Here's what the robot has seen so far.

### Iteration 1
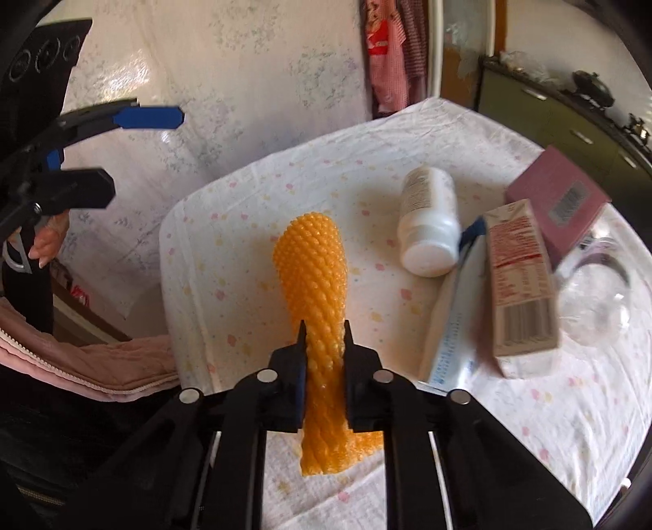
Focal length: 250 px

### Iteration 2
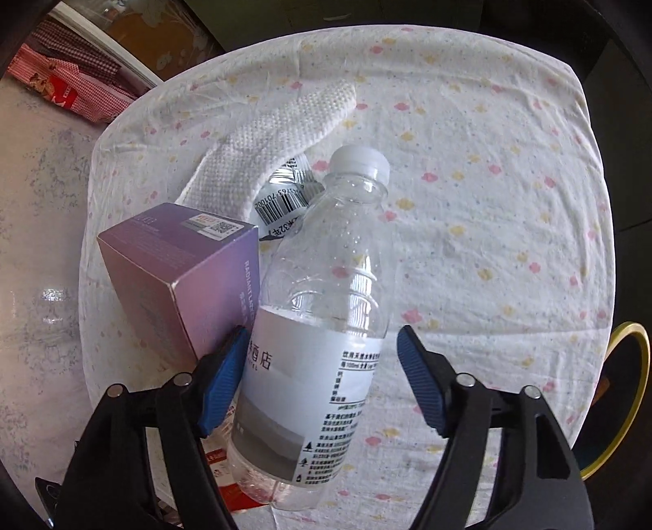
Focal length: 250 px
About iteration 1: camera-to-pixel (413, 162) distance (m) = 0.268
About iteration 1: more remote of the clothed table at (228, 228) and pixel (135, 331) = pixel (135, 331)
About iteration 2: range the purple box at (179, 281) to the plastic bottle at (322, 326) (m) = 0.051
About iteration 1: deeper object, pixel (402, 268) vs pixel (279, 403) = pixel (402, 268)
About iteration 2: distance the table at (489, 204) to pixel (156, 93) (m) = 0.341
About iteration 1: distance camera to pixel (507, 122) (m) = 0.942
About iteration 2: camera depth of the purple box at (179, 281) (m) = 0.076
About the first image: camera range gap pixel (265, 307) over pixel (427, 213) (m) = 0.024
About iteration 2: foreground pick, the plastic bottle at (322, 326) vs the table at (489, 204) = plastic bottle
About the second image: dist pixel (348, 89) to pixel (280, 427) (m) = 0.206
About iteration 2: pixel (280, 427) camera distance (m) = 0.076
